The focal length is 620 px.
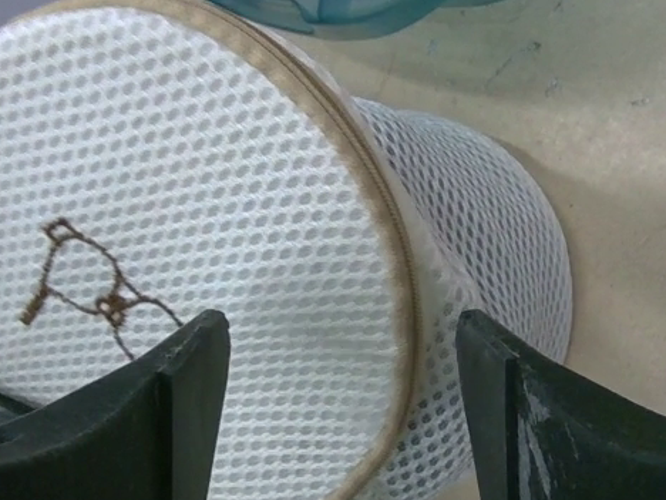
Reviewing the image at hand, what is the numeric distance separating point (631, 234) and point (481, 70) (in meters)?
0.10

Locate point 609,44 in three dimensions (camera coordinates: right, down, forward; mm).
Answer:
(106, -78, 232)

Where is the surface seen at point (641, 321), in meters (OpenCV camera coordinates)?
(0.111, 0.026, 0.219)

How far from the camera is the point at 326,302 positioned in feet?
0.48

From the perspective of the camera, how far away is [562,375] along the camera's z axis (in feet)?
0.33

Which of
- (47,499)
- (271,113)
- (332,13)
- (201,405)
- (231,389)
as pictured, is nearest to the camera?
(47,499)

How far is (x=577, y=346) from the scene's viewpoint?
0.24 m

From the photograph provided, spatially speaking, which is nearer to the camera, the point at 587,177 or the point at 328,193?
the point at 328,193

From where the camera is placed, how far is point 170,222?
0.16 metres

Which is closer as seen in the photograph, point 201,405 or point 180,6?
point 201,405

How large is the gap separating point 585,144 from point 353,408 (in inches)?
5.93

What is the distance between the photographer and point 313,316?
0.15 metres

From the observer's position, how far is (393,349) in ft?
0.47

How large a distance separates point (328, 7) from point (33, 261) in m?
0.13

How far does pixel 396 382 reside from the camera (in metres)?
0.14

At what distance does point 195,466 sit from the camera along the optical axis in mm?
114

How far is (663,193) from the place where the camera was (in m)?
0.22

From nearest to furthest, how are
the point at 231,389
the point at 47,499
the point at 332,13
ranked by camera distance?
the point at 47,499, the point at 231,389, the point at 332,13

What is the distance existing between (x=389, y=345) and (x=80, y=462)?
0.280 ft

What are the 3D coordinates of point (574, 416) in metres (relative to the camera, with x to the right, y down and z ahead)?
(0.032, 0.022, 0.081)

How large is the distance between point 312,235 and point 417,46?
194mm

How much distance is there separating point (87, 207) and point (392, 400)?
9.2 cm

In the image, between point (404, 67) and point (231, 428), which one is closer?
point (231, 428)
